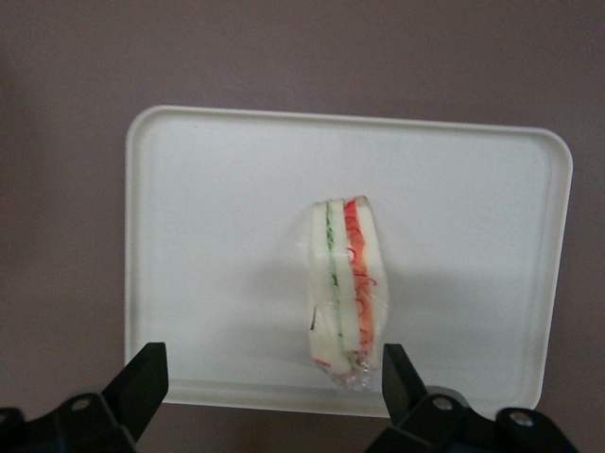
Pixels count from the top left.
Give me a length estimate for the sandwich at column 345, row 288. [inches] Probably 5.9 in.
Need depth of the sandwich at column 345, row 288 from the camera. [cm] About 27.7 cm.
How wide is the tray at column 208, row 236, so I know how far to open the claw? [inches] About 10.6 in, judging by the image.
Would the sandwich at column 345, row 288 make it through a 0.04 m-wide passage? No.
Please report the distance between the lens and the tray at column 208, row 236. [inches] Its depth is about 12.9 in.
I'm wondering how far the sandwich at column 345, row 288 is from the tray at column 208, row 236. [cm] I get 13.2 cm.
